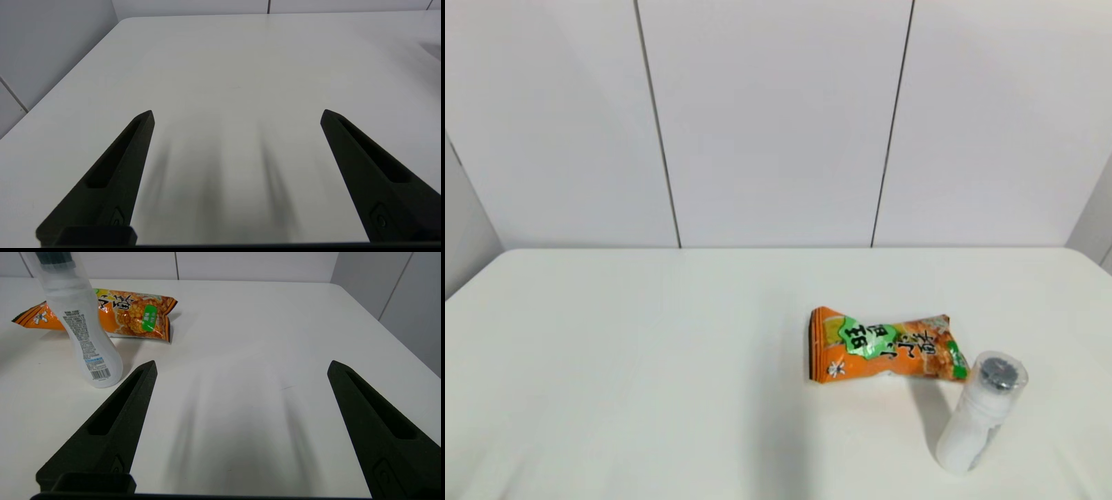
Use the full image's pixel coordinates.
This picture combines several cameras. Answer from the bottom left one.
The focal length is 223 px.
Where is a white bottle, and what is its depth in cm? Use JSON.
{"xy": [86, 334], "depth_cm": 23.6}
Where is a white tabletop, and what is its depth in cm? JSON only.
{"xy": [262, 331], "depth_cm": 39.5}
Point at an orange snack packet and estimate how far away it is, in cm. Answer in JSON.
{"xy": [134, 315], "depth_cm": 33.8}
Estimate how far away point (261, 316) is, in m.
0.436
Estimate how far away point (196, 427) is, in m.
0.251
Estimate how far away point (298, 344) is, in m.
0.368
